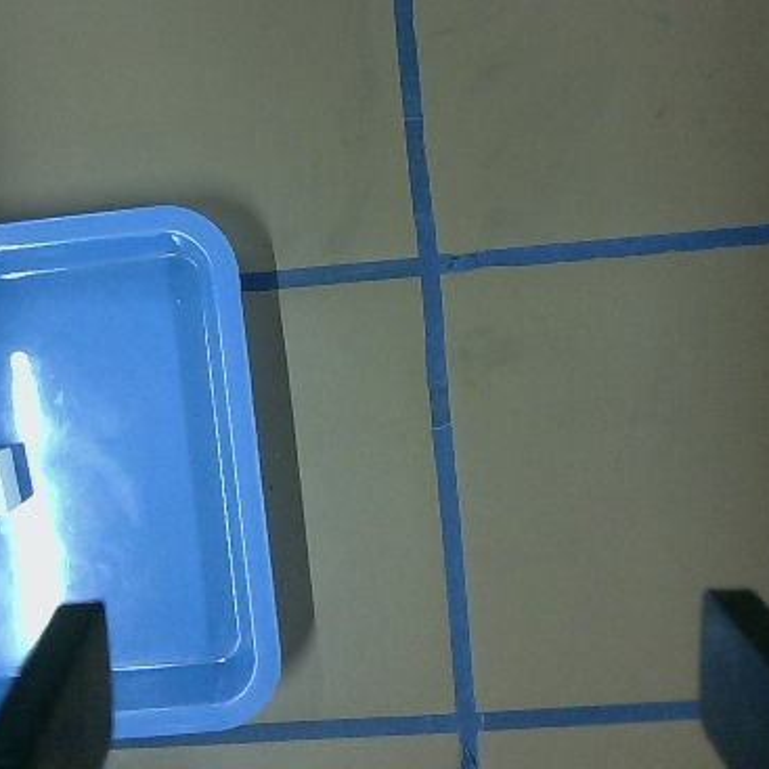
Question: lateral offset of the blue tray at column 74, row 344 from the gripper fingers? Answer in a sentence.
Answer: The side-to-side move that centers the gripper on the blue tray is 0.149 m left.

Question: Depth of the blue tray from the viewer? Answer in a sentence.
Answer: The z-distance from the camera to the blue tray is 0.525 m.

